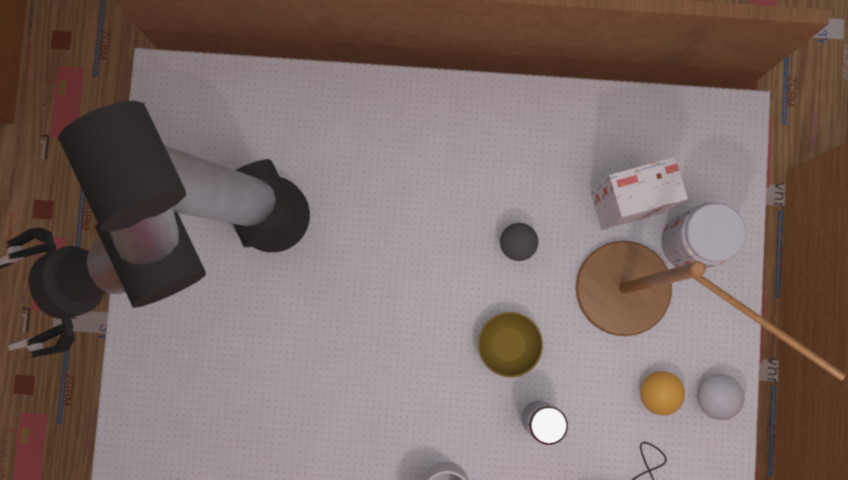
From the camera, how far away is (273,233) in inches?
55.94

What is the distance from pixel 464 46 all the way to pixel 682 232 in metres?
0.453

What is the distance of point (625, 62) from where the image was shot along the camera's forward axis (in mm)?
1633

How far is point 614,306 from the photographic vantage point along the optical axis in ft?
5.029

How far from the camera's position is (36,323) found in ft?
7.374

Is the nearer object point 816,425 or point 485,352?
point 485,352

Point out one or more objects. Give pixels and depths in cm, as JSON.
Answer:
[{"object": "bowl", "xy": [510, 344], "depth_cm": 153.8}, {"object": "can", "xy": [544, 422], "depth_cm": 139.9}]

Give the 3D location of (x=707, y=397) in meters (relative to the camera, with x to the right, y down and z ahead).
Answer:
(0.407, 0.226, 1.478)

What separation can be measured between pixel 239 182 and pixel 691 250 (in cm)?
62.4

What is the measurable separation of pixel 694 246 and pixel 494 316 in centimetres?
30.4

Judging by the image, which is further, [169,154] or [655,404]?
[655,404]

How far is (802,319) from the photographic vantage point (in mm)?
2106

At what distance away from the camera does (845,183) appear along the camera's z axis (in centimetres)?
193.2

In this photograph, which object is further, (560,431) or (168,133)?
(168,133)

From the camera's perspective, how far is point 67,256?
3.921 ft

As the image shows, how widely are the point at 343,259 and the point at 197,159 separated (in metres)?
0.477

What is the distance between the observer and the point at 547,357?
154.0cm

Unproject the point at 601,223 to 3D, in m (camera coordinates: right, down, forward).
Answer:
(0.266, -0.025, 1.543)
